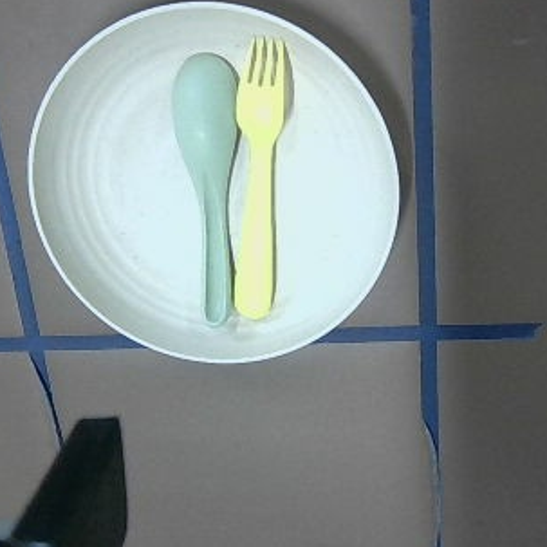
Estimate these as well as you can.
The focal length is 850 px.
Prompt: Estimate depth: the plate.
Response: 48.1 centimetres

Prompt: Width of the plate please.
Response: 19.9 centimetres

